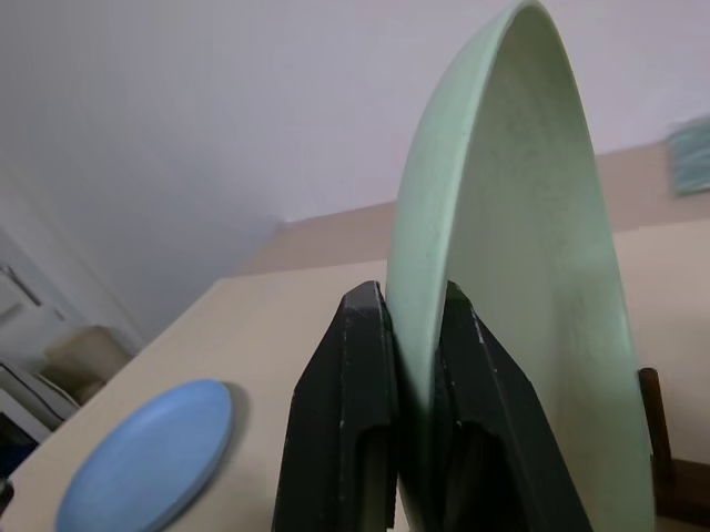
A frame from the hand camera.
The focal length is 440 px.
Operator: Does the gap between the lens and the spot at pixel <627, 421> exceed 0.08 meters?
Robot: yes
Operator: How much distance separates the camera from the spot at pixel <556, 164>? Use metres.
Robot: 0.178 meters
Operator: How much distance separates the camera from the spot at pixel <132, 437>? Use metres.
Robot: 0.481 meters
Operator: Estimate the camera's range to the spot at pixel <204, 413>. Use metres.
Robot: 0.454 meters
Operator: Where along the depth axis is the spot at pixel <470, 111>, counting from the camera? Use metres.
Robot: 0.071 meters
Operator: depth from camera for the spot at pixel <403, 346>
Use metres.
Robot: 0.069 meters
